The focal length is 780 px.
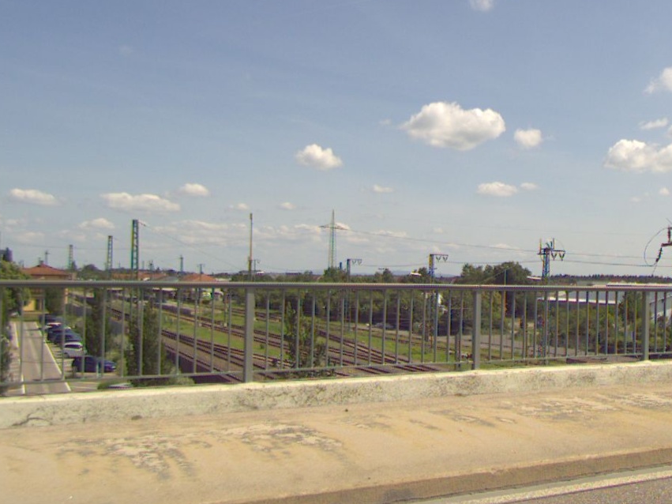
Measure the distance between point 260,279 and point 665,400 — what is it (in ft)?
13.8

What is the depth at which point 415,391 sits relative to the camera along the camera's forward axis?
7870 millimetres

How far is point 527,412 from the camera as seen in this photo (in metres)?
6.92

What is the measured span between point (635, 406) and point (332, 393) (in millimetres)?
2965

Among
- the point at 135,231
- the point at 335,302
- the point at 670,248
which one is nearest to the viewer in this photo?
the point at 335,302

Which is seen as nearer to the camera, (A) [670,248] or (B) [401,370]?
(B) [401,370]

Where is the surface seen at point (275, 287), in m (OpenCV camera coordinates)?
(-0.54, 0.33, 7.55)

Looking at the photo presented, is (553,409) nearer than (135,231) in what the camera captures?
Yes

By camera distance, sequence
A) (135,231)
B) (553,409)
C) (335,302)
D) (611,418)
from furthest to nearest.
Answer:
(135,231)
(335,302)
(553,409)
(611,418)

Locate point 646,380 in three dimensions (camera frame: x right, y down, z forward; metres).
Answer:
(3.63, 1.44, 8.65)

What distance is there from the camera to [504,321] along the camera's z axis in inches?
333

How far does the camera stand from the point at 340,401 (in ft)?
24.3

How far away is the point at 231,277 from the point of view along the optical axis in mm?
7346

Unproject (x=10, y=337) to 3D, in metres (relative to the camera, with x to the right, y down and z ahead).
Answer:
(-2.58, 0.67, 6.72)

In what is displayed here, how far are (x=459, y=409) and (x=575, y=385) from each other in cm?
202

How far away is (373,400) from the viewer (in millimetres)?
7544

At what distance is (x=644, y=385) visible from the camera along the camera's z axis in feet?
27.4

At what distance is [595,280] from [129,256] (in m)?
53.2

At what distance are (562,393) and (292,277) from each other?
2.99 metres

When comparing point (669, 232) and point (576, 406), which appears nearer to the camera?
point (576, 406)

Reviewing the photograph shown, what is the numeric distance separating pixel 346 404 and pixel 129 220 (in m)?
54.1

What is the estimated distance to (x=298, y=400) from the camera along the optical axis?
24.0 feet

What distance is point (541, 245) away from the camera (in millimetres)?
74569
